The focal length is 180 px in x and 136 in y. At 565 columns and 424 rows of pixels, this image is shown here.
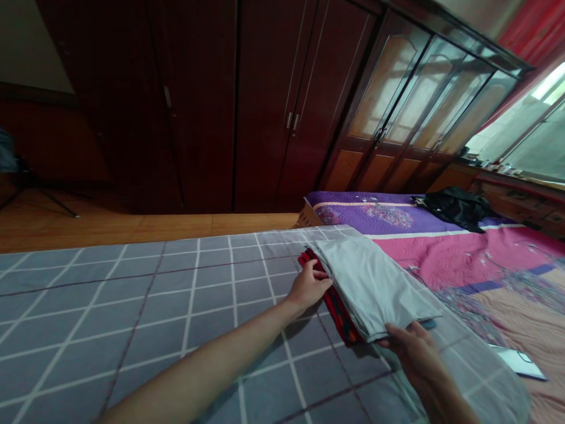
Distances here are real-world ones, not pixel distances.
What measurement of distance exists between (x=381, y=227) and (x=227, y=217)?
1313 millimetres

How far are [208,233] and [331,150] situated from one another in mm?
1327

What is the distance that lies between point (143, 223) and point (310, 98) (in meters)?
1.736

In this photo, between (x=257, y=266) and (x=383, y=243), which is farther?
(x=383, y=243)

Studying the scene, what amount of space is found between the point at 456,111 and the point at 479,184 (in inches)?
39.10

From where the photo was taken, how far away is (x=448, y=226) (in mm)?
1115

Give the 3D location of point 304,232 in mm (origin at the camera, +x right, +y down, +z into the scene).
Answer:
(73, 89, 597)

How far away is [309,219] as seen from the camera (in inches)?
48.73

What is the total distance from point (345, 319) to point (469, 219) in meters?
1.531

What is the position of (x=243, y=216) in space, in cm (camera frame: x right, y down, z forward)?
(-35.0, 5.9, 177.4)

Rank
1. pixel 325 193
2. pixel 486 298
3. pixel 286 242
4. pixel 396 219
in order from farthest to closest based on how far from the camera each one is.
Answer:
pixel 325 193
pixel 396 219
pixel 486 298
pixel 286 242

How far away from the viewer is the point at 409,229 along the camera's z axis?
1.028 meters

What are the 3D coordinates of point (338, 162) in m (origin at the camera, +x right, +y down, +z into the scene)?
(0.502, -0.584, 1.562)

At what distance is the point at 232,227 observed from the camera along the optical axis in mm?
1626

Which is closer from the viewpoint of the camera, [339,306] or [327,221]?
[339,306]

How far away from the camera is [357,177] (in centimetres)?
168.3

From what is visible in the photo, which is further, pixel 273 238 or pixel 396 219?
pixel 396 219

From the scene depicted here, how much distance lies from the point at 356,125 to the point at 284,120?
1.824ft

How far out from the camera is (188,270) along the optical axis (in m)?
0.440

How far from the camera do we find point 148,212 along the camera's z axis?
169.1 cm

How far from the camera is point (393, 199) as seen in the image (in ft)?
4.597

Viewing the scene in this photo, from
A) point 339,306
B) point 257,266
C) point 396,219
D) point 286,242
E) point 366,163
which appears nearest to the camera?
point 339,306

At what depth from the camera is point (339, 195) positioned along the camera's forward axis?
4.193 ft
